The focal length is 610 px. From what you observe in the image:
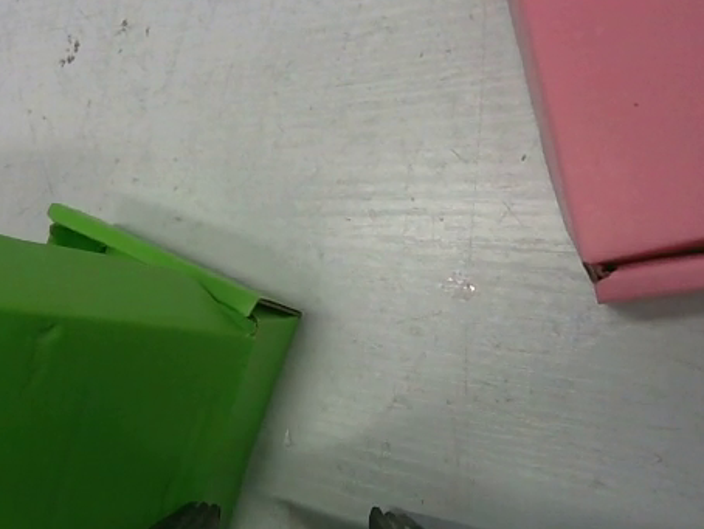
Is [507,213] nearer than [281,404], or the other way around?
[507,213]

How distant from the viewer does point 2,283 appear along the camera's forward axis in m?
0.108

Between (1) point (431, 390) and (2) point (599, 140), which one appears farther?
(1) point (431, 390)

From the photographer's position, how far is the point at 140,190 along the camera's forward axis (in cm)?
19.2

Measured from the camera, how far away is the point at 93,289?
123 mm

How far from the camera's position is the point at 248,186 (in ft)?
0.572

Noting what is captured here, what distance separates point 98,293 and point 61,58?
134 millimetres

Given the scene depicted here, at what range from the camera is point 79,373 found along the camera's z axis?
0.367ft

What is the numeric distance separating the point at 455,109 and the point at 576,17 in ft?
0.127

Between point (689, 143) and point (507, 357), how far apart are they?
57 mm

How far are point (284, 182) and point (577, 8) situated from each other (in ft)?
0.273

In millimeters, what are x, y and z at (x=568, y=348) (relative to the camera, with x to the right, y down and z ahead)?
(46, 18, 135)

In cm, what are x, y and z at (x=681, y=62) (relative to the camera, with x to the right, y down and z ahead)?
(5.5, -3.4, 10.8)

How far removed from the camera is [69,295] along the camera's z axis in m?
0.115

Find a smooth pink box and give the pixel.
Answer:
[670, 89]

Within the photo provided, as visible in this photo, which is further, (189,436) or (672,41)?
(189,436)

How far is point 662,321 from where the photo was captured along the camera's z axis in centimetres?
12.8

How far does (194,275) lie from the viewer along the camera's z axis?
0.511 feet
